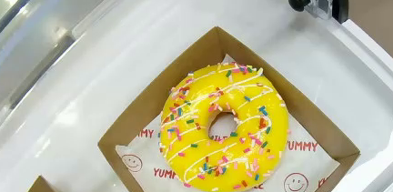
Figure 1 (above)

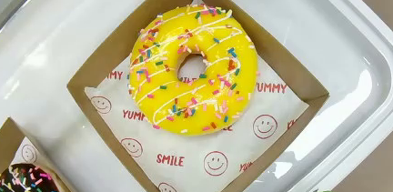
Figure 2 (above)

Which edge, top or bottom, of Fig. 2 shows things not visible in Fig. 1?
Bottom
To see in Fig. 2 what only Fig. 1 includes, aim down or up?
Up
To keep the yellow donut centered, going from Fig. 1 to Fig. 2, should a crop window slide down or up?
Up
